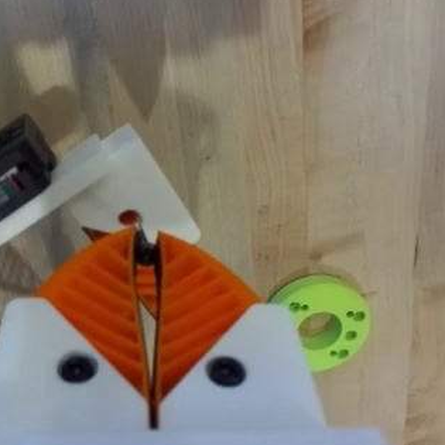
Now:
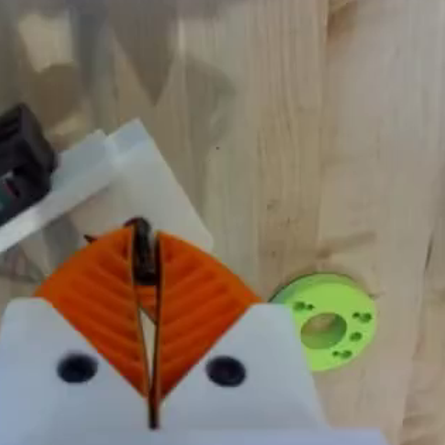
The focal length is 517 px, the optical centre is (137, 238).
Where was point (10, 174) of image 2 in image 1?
[15, 170]
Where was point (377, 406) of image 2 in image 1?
[379, 406]
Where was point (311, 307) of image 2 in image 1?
[306, 307]
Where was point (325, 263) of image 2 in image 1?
[317, 264]
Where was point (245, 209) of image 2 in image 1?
[237, 215]
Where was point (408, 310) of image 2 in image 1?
[401, 308]
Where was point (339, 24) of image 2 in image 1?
[314, 39]
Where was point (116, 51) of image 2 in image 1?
[109, 72]
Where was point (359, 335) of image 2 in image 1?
[354, 334]
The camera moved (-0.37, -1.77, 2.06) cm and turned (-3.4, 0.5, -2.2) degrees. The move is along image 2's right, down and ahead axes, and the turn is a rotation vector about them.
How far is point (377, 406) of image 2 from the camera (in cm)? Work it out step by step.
Match in image 1: (379, 406)
Lens distortion: small
With the camera's turn undone = (379, 406) rotated by (3.4, -0.5, 2.2) degrees = (363, 381)
Parallax in y = 381 - 406 = -25 px
Pixels from centre = 381 - 238 = 143 px
Depth = (focal length * move down - pixels from centre * move ahead) / parallax = (517 * (-1.77) - 143 * 2.06) / (-25) = (-915.09 - 294.58) / (-25) = -1209.67 / (-25) = 48.4 cm
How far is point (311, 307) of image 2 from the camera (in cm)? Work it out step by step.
Match in image 1: (306, 307)
Lens distortion: small
With the camera's turn undone = (306, 307) rotated by (3.4, -0.5, 2.2) degrees = (298, 282)
Parallax in y = 282 - 307 = -25 px
Pixels from centre = 282 - 238 = 44 px
Depth = (focal length * move down - pixels from centre * move ahead) / parallax = (517 * (-1.77) - 44 * 2.06) / (-25) = (-915.09 - 90.64) / (-25) = -1005.73 / (-25) = 40.2 cm
